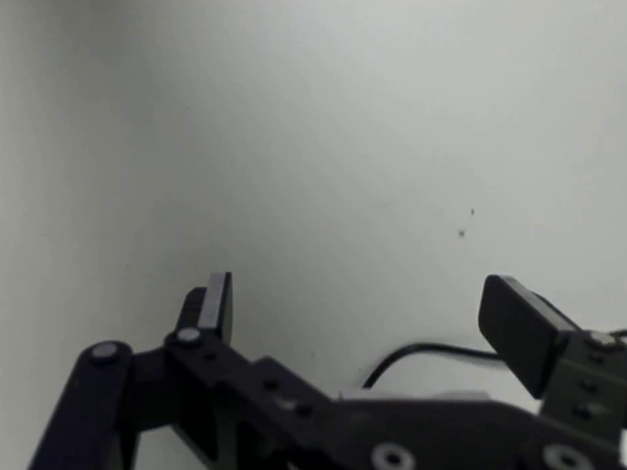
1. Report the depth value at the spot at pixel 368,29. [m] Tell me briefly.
0.299m.
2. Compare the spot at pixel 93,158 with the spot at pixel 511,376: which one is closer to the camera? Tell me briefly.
Going with the spot at pixel 93,158.
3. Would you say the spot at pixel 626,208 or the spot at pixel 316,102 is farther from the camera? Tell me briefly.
The spot at pixel 626,208, by depth.
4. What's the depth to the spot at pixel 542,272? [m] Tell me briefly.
I'd estimate 0.399m.
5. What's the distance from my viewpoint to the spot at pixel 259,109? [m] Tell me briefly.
0.306m.
